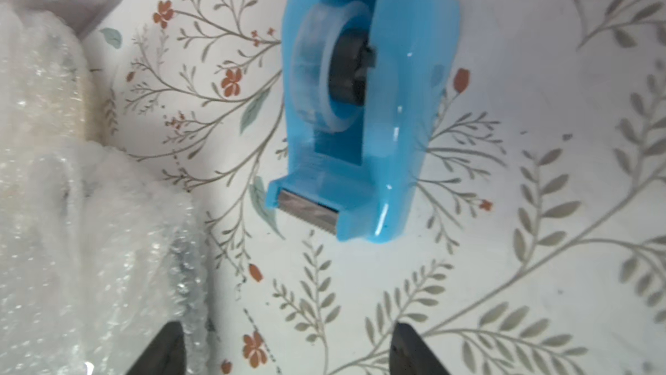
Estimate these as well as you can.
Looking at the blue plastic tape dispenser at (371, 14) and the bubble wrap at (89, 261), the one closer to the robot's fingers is the blue plastic tape dispenser.
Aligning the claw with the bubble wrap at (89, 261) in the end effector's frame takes 96 mm left and 44 mm down.
